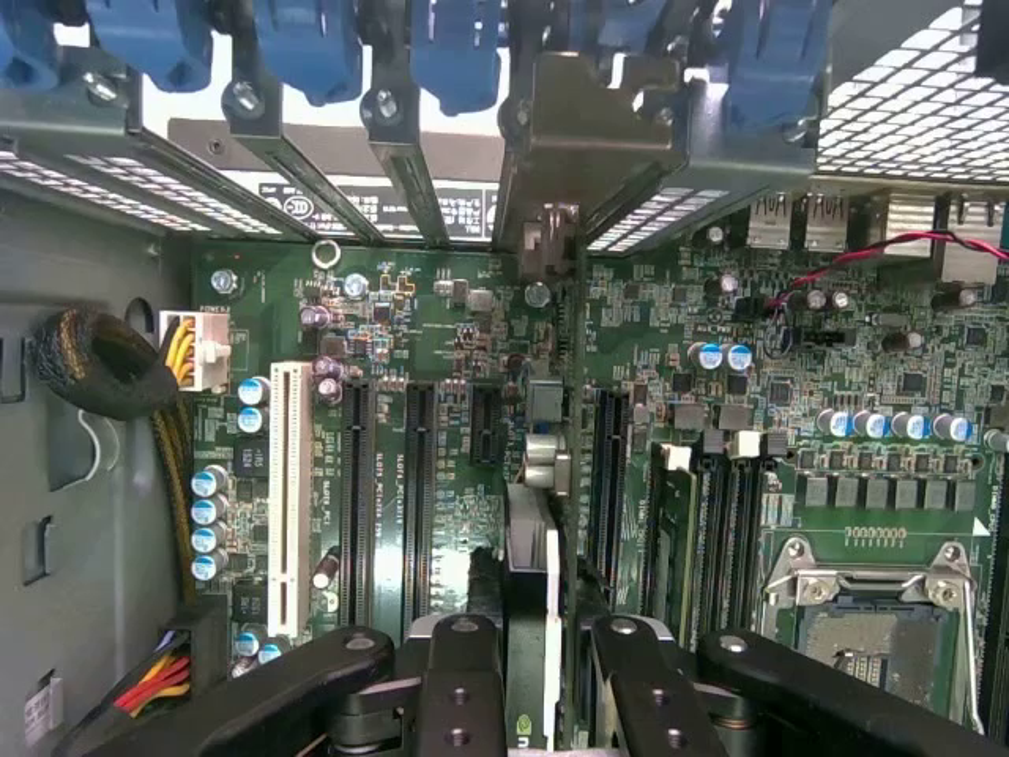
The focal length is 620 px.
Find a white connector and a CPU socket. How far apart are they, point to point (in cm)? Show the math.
White connector: at (287, 488), depth ≈ 19.3 cm
CPU socket: at (877, 615), depth ≈ 21.3 cm
Difference across the image ≈ 20.3 cm
Depth difference = 21.3 − 19.3 = 2.0 cm
Straight-line distance = √(difference across the image² + depth difference²) = √(20.3² + 2.0²) = 20.4 cm
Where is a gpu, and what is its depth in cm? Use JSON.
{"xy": [533, 615], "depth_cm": 12.7}
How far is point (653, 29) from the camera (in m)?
0.084
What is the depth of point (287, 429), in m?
0.192
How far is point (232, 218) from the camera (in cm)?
16.1
